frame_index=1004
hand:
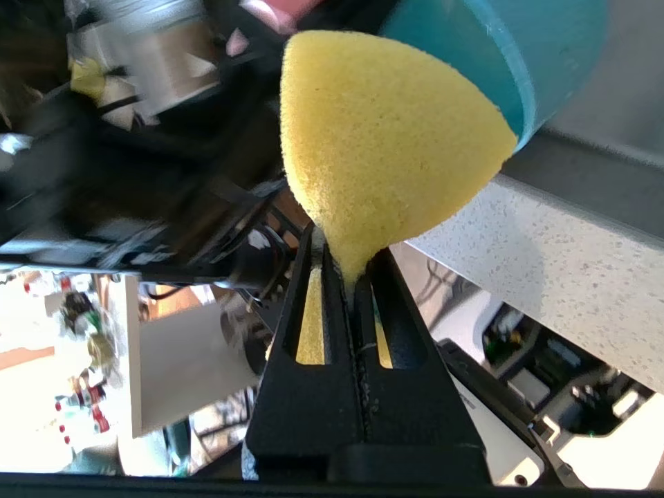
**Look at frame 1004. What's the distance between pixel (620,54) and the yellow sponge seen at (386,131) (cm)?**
52.8 cm.

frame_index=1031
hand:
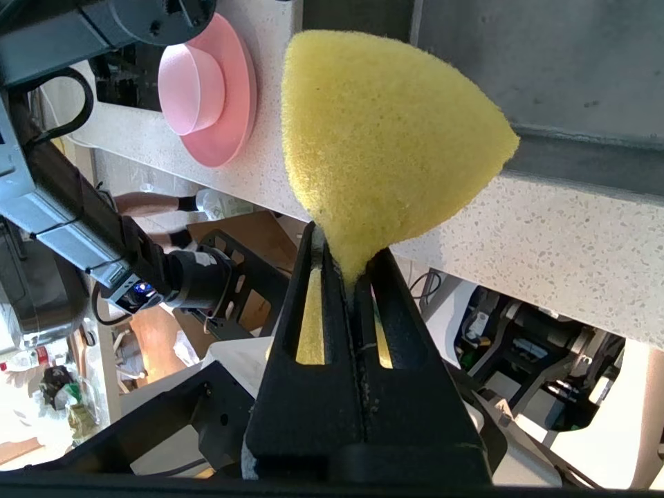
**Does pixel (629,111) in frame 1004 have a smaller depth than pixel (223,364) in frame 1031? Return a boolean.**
False

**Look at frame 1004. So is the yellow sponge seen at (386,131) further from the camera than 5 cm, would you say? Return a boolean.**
True

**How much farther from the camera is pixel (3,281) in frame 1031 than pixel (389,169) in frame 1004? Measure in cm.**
100.4 cm.

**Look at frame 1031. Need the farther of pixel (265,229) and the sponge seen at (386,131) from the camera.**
Pixel (265,229).

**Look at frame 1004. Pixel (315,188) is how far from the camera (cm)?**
10.2 cm.

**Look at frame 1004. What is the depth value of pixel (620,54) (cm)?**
49.7 cm.

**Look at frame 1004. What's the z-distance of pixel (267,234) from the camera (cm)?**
64.7 cm.

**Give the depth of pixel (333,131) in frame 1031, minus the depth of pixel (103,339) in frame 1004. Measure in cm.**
-147.7 cm.

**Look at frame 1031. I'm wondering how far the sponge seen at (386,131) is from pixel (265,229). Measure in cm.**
178.1 cm.

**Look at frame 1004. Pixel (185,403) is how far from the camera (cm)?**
178.3 cm.

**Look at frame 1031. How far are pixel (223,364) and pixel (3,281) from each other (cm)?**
109.0 cm.

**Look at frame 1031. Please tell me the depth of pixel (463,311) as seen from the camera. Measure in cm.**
115.7 cm.

